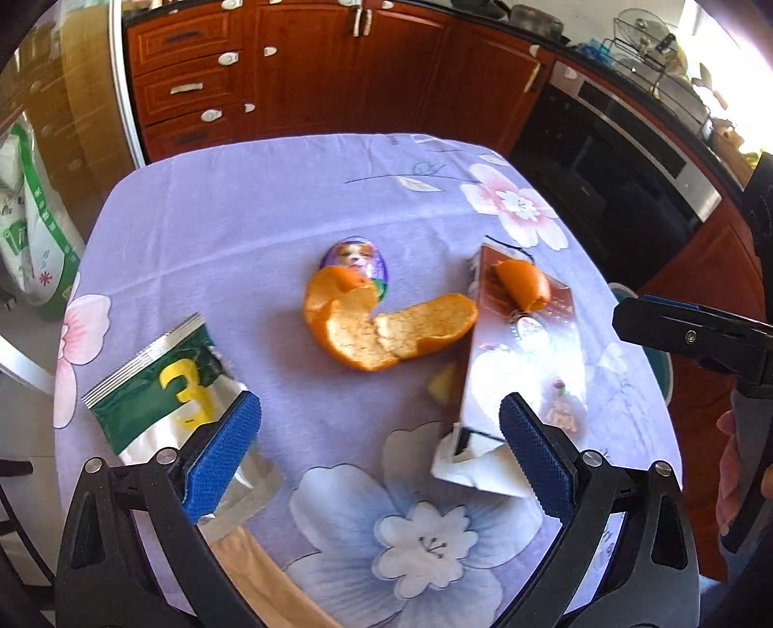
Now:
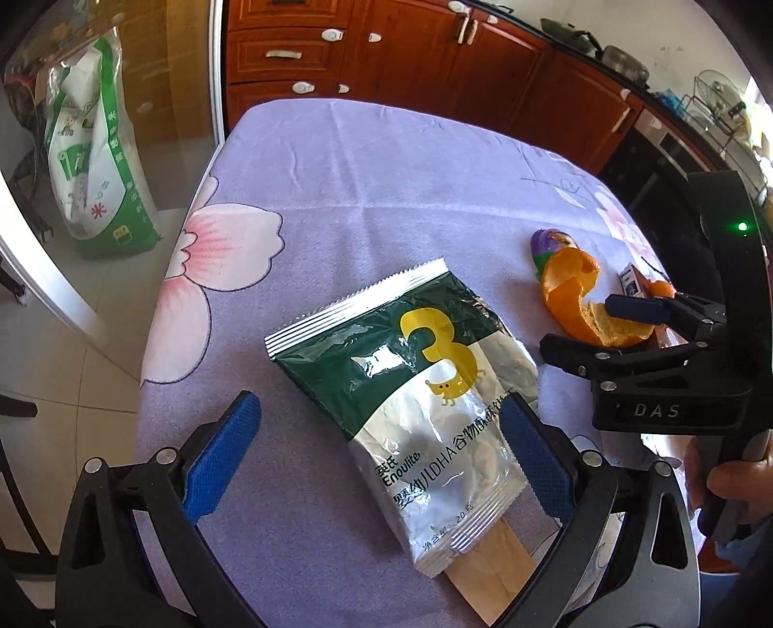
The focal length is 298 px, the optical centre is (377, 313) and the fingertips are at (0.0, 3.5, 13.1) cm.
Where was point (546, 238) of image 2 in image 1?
[335, 253]
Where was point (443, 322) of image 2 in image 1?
[193, 369]
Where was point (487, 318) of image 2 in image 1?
[215, 363]
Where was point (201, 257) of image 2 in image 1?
[71, 342]
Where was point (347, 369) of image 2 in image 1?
[123, 413]
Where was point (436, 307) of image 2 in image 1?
[189, 358]
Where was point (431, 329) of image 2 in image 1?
[186, 376]
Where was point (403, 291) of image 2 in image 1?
[164, 350]
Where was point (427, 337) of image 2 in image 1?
[182, 383]
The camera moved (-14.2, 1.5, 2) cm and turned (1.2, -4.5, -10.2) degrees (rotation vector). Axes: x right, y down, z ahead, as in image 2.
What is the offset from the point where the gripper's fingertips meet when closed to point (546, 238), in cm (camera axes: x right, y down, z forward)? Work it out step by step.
Same point in image 1: (335, 253)
Lens distortion: too large to triangulate
Depth by eye ≈ 20.2 cm
Right of the camera ≈ 13.3 cm
Down from the camera ≈ -6.0 cm
Offset = (right, down, depth) − fingertips = (13.3, -6.0, 20.2) − (0.0, 3.5, 13.1) = (13.3, -9.5, 7.1) cm
Between the fingers? no
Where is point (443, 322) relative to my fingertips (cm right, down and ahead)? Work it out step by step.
Same point in image 1: (193, 369)
Lens distortion: too large to triangulate
Depth by eye ≈ 14.5 cm
Right of the camera = (x − centre x) × depth / focal length = (443 − 377) × 14.5 / 298 = 3.2 cm
Down from the camera = (y − centre y) × depth / focal length = (322 − 313) × 14.5 / 298 = 0.4 cm
Offset = (right, down, depth) − fingertips = (3.2, 0.4, 14.5) − (0.0, 3.5, 13.1) = (3.2, -3.1, 1.4) cm
Between the fingers? no
